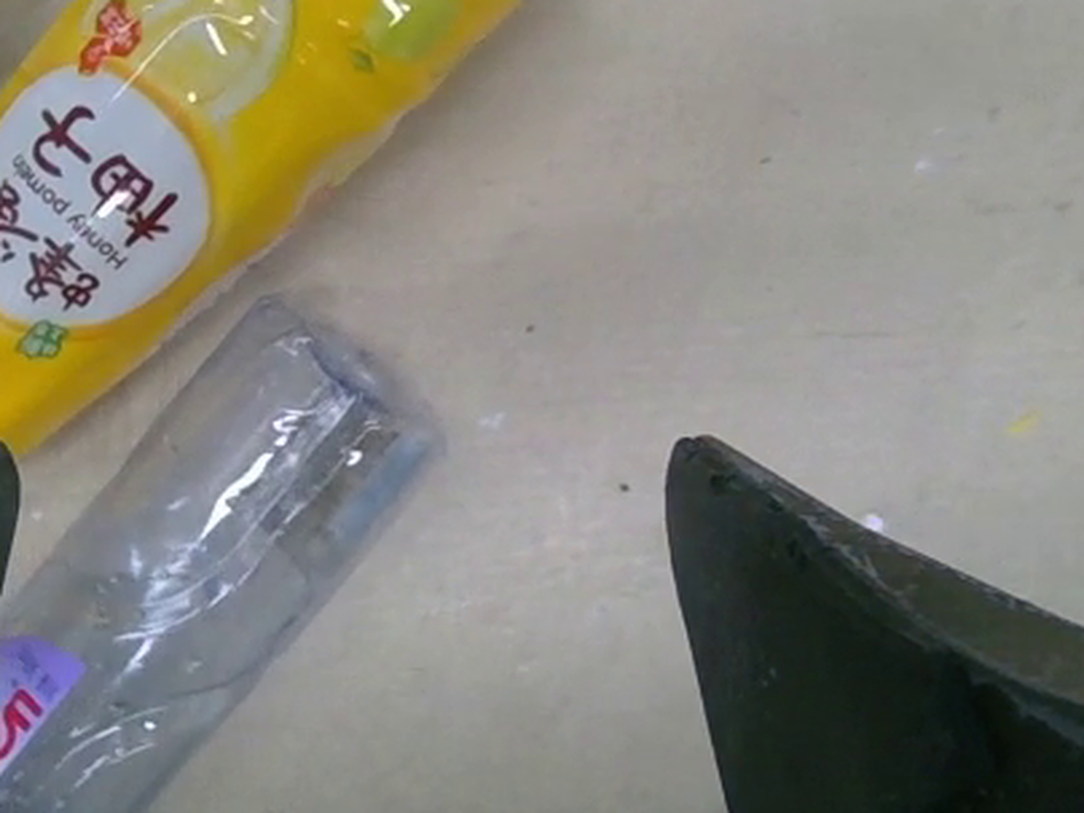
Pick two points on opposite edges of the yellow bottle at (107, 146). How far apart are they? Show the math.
Physical size ≈ 5.9 cm
Opposite edges: (23, 65), (235, 270)
Size in the image = sqrt((235 - 23)^2 + (270 - 65)^2) = 295 px
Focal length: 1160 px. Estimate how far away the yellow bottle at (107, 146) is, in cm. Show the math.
Distance = focal length * physical size / size in the image = 1160 * 5.9 / 295 = 23.2 cm
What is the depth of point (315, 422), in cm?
25.3
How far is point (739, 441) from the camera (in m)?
0.30
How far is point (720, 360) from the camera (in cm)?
29.5
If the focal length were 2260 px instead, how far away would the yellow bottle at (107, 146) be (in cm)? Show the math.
Distance = focal length * physical size / size in the image = 2260 * 5.9 / 295 = 45.2 cm
